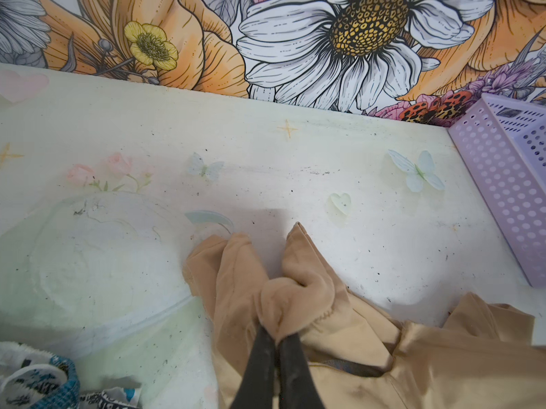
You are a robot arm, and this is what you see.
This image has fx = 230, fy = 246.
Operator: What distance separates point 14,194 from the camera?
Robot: 0.228 metres.
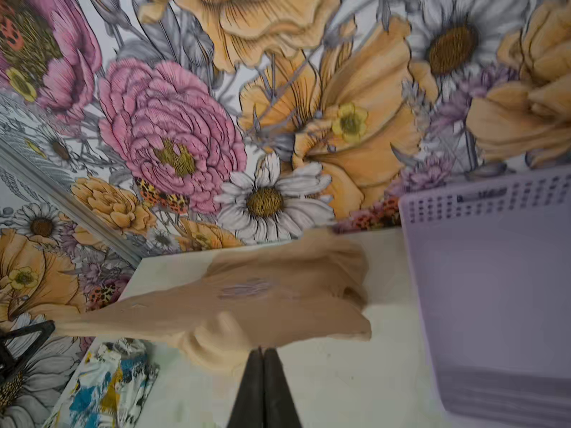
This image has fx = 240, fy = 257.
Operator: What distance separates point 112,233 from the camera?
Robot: 0.809 metres.
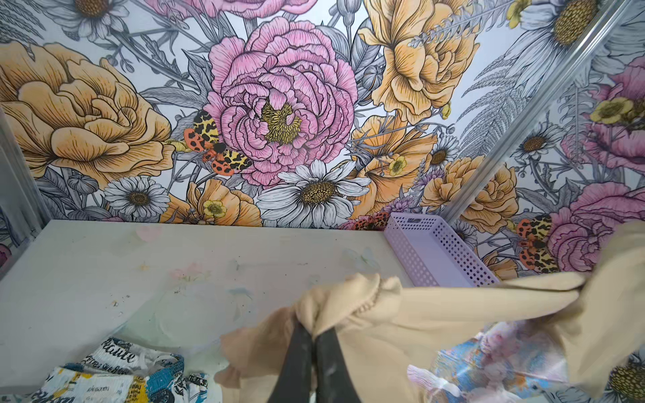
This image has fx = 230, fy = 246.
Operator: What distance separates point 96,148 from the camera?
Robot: 0.457 metres.
